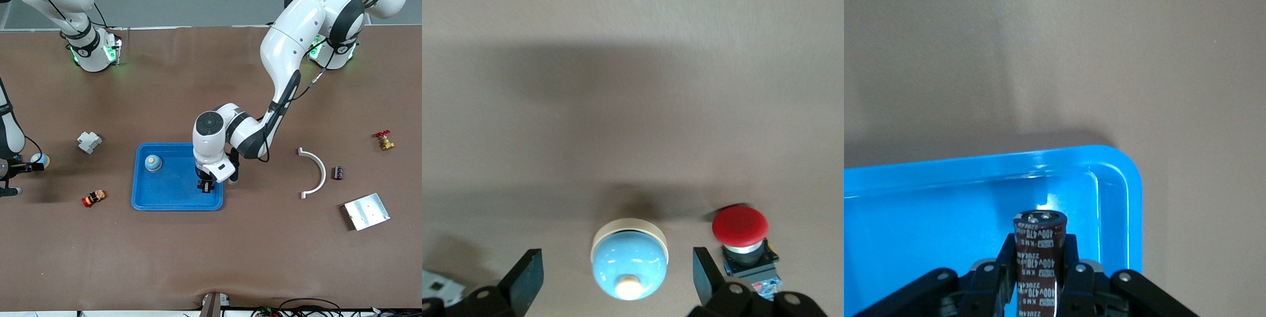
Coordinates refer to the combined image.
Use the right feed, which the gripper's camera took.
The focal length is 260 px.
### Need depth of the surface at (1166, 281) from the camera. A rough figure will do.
25 cm

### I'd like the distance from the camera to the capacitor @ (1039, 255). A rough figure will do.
13 cm

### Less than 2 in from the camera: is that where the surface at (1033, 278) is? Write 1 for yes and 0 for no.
0

